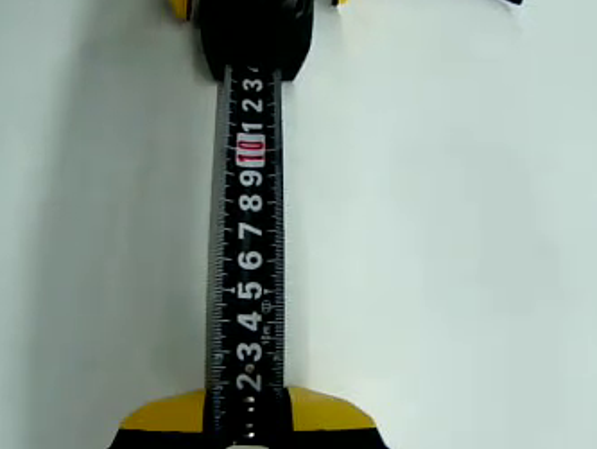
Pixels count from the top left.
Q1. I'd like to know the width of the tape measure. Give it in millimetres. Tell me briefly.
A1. Somewhere near 22 mm.

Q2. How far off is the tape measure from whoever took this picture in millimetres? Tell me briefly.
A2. 112 mm from the camera.

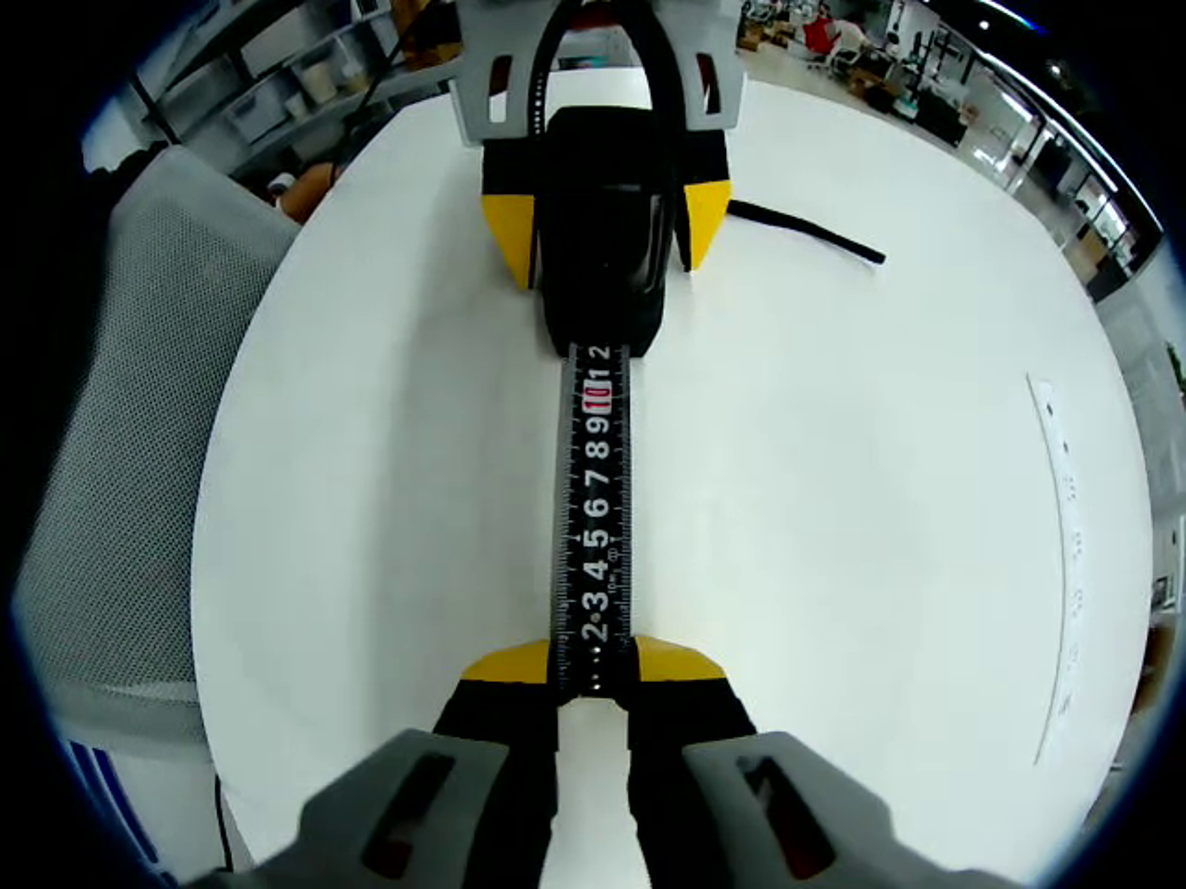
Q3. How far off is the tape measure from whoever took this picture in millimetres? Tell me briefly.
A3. 104 mm from the camera.

